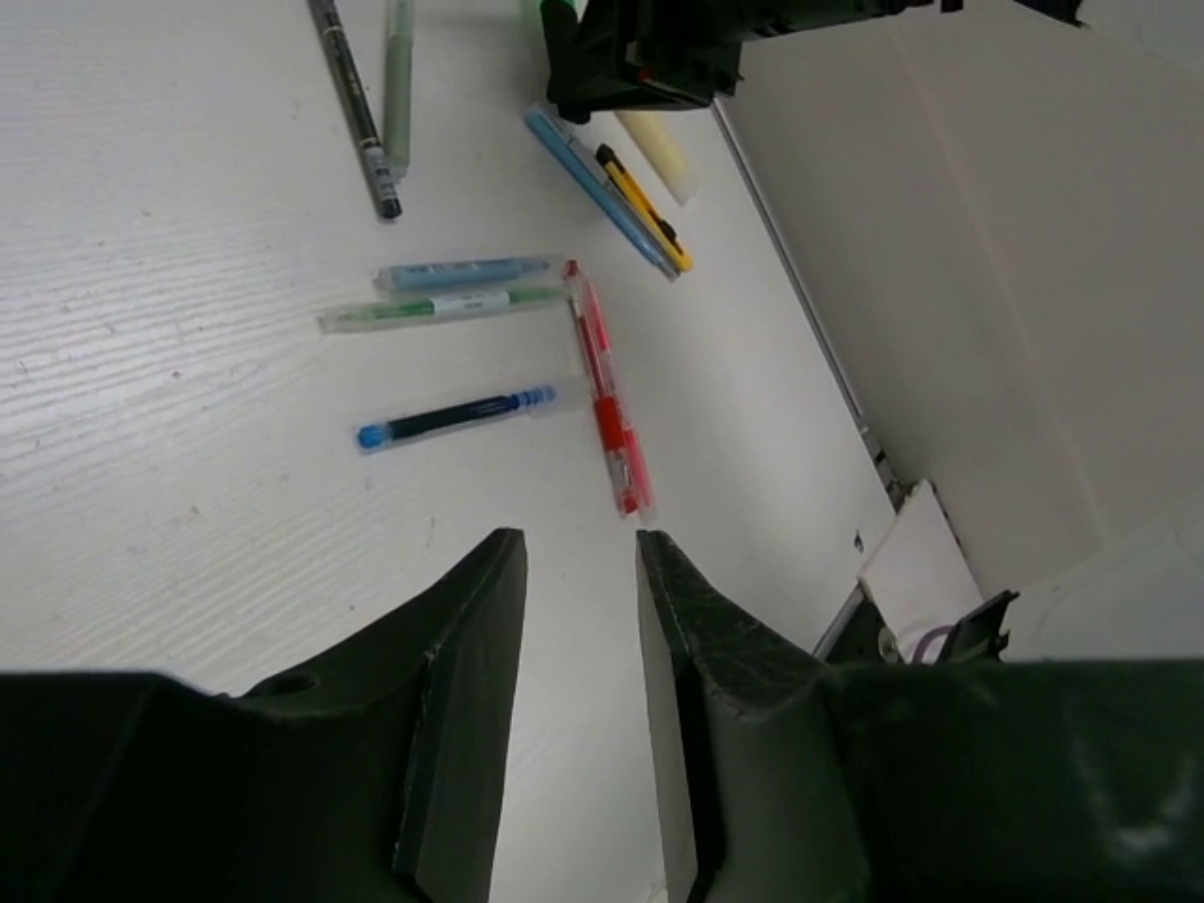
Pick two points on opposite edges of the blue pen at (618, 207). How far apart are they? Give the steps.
Real span: about 14.1 cm
Endpoints: (530, 108), (678, 273)
Span in the image = sqrt((678 - 530)^2 + (273 - 108)^2) = 222 px
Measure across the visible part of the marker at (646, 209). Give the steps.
Real span: about 9.9 cm
Endpoints: (600, 148), (690, 268)
Span in the image = sqrt((690 - 600)^2 + (268 - 148)^2) = 150 px
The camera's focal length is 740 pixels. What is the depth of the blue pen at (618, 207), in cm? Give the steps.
Depth = focal length * real span / span in the image = 740 * 14.1 / 222 = 47.0 cm
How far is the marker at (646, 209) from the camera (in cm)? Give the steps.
Depth = focal length * real span / span in the image = 740 * 9.9 / 150 = 48.8 cm
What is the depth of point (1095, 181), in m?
0.54
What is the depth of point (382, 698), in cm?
6.5
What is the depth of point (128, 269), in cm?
26.3
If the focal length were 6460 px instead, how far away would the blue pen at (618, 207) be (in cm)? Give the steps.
Depth = focal length * real span / span in the image = 6460 * 14.1 / 222 = 410.3 cm
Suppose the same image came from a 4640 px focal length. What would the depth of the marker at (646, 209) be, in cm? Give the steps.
Depth = focal length * real span / span in the image = 4640 * 9.9 / 150 = 306.2 cm
